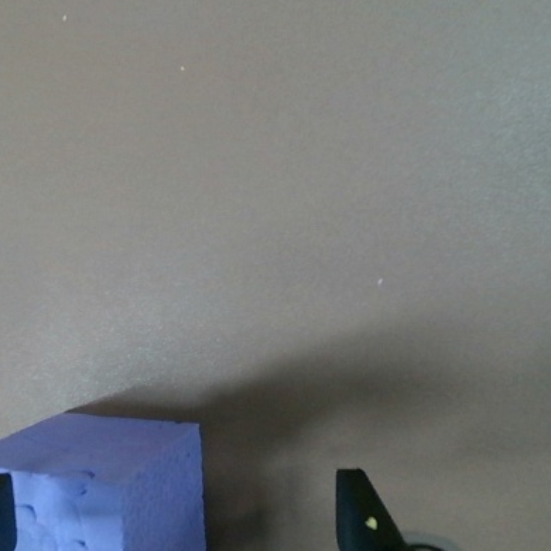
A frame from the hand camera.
Q: Is the bluish-purple foam cube right of the gripper or left of it?
(a) left
(b) right
A: a
Q: Depth estimate for the bluish-purple foam cube, please.
(a) 10.3 centimetres
(b) 15.1 centimetres
A: b
